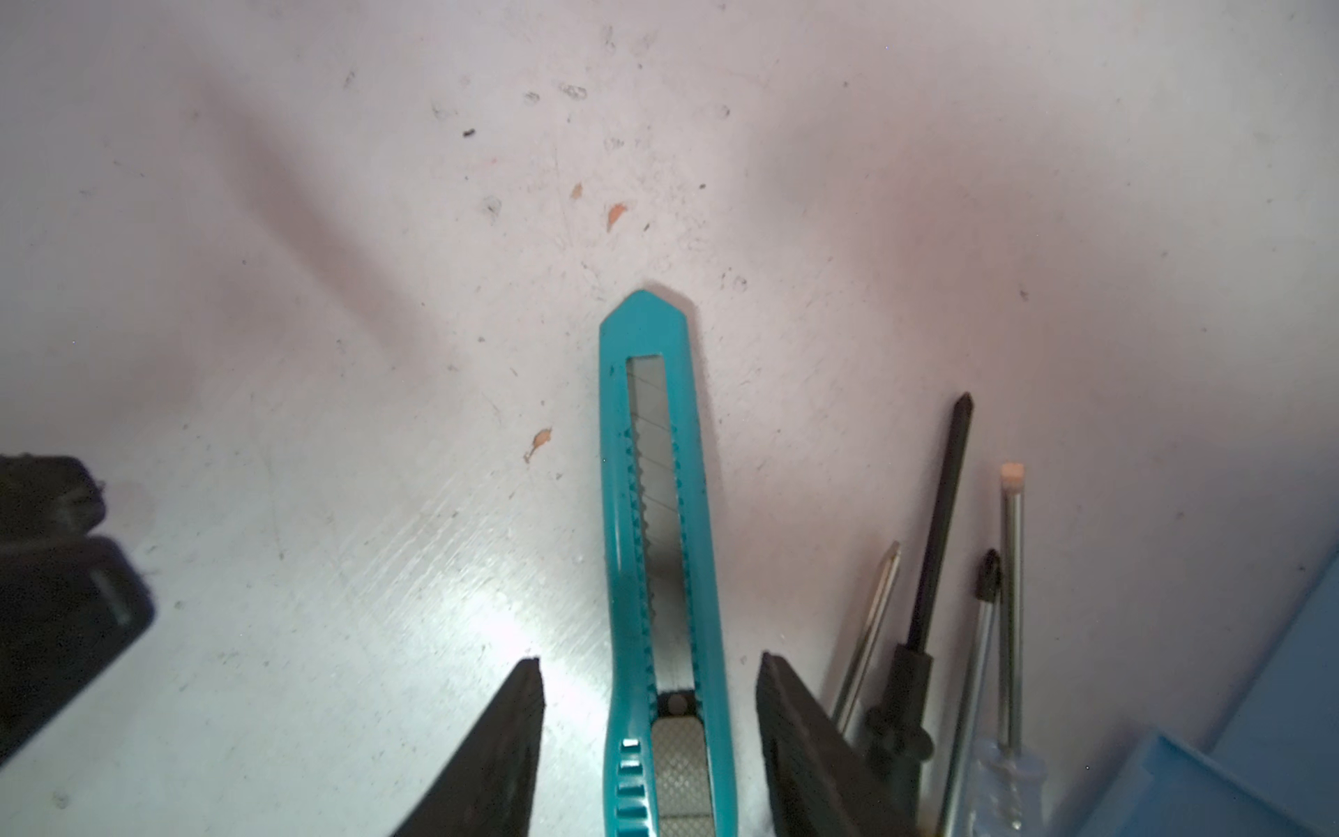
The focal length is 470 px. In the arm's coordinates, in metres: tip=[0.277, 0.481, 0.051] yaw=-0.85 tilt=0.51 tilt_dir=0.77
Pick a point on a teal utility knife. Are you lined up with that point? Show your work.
Teal utility knife: at (660, 543)
Spot straight below the gripper: (642, 633)
Offset right in the picture: about 0.004 m
Offset up in the picture: about 0.019 m
Picture right, in the arm's axes = (cos(yaw), sin(yaw)) = (cos(-0.85), sin(-0.85)) = (0.660, -0.751)
Picture up, in the arm's axes = (-sin(yaw), cos(yaw)) = (0.751, 0.660)
Move = offset right * picture right + offset up * picture up = 0.004 * (0.660, -0.751) + 0.019 * (0.751, 0.660) = (0.017, 0.010) m
New position = tip + move = (0.277, 0.481) + (0.017, 0.010) = (0.294, 0.491) m
Length of the move = sqrt(0.017^2 + 0.010^2) = 0.01972 m
Lined up (within 0.02 m)? 0.01972 < 0.02, so yes
